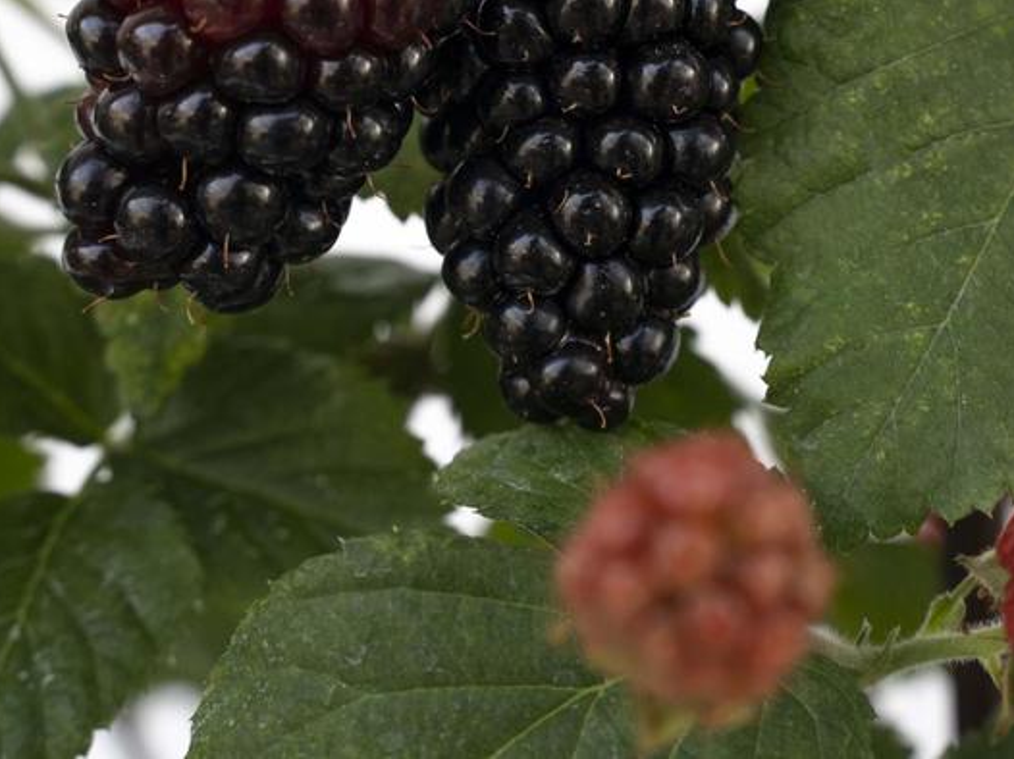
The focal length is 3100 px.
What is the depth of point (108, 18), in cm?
19.7
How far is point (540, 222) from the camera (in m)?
0.201
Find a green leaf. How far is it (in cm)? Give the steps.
Position in the image: (461, 671)
Endpoints: (230, 648), (872, 723)
Apparent size = sqrt((872 - 230)^2 + (723 - 648)^2) = 646 px
Real size ≈ 4.2 cm
Depth = focal length * real size / apparent size = 3100 * 4.2 / 646 = 20.2 cm
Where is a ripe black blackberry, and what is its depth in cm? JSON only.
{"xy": [583, 130], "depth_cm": 20.3}
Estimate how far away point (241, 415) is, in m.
0.267
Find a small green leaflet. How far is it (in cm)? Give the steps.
Position in the image: (276, 461)
Endpoints: (122, 461), (426, 461)
Apparent size = 426 - 122 = 304 px
Real size ≈ 2.6 cm
Depth = focal length * real size / apparent size = 3100 * 2.6 / 304 = 26.5 cm
